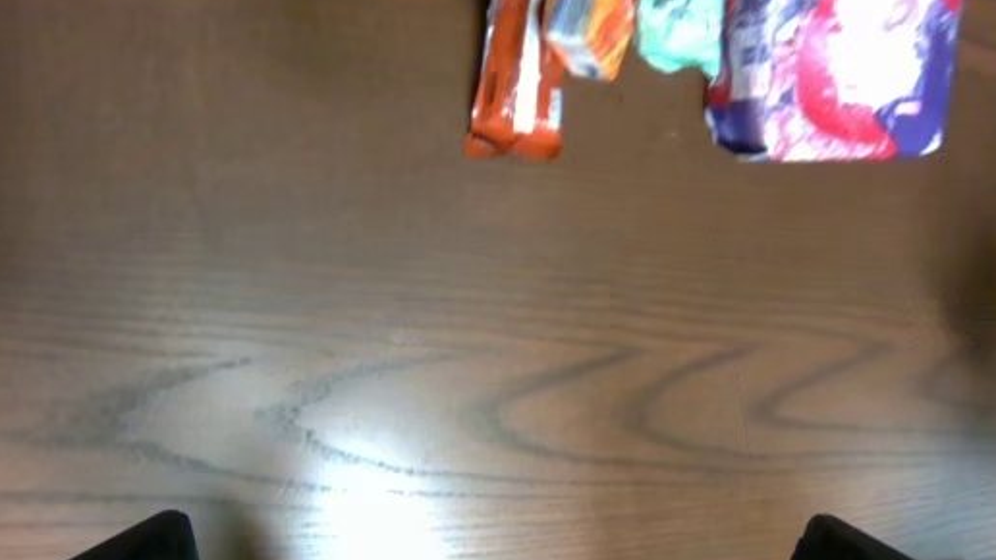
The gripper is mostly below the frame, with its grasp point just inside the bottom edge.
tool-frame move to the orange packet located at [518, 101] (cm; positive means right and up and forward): [1.4, 3.7, 25.7]
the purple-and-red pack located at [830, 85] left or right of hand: right
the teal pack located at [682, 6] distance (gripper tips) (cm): 29.2
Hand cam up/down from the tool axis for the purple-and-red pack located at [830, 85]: up
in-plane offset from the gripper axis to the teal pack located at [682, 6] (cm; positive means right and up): [9.2, 7.9]
